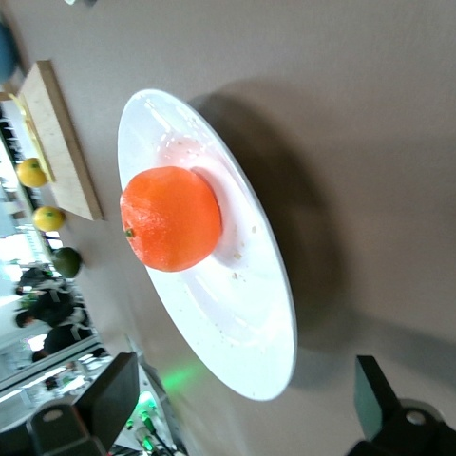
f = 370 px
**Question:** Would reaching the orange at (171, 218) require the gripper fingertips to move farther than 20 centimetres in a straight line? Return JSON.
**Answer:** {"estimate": false}

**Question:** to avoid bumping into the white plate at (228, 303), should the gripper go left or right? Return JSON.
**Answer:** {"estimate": "right"}

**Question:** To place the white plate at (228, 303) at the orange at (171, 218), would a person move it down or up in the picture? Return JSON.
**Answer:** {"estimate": "up"}

